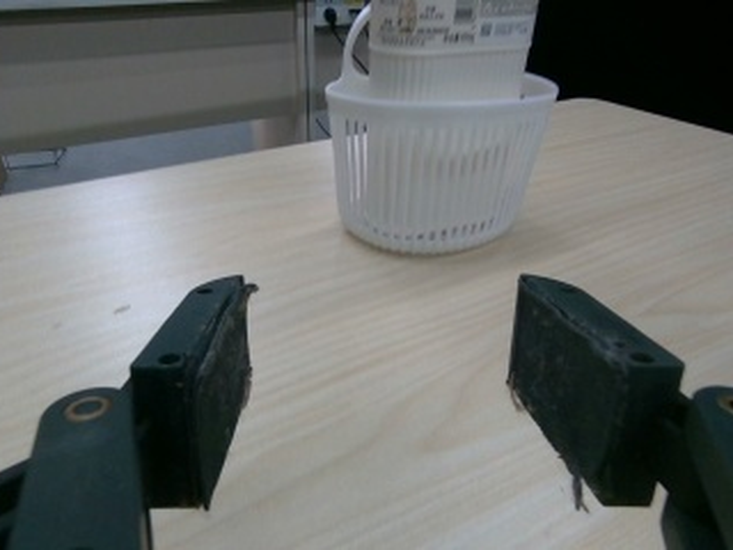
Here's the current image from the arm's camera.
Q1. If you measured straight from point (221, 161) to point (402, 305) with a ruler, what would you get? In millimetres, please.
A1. About 271 mm apart.

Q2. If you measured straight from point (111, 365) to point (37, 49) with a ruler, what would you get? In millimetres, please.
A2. About 1414 mm apart.

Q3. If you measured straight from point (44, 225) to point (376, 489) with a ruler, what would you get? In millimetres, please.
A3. About 312 mm apart.

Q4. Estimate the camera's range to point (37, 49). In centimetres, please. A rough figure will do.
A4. I'd estimate 126 cm.

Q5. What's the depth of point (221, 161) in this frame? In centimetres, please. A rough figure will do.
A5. Looks like 46 cm.

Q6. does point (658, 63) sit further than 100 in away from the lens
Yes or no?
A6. No.

